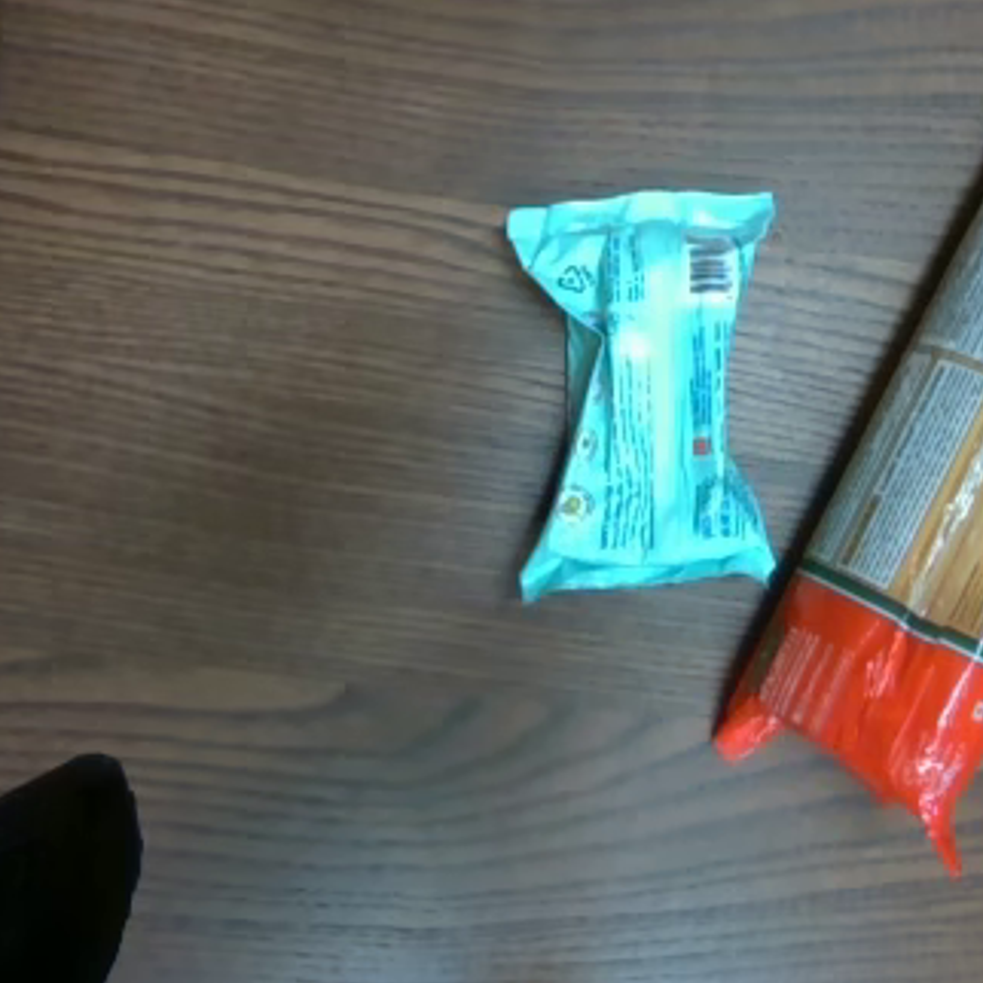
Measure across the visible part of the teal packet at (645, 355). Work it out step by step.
Physical size ≈ 12.4 cm
Edge pixels: (640, 193), (653, 584)
Size in pixels = √((653 − 640)² + (584 − 193)²) = 391 px
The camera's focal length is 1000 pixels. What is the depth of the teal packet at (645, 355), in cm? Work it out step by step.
Distance from the camera = focal length × physical size / size in pixels = 1000 × 12.4 / 391 = 31.7 cm
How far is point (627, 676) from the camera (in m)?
0.336
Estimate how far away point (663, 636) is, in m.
0.338
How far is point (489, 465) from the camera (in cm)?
33.0
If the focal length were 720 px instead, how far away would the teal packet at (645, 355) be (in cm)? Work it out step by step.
Distance from the camera = focal length × physical size / size in pixels = 720 × 12.4 / 391 = 22.8 cm
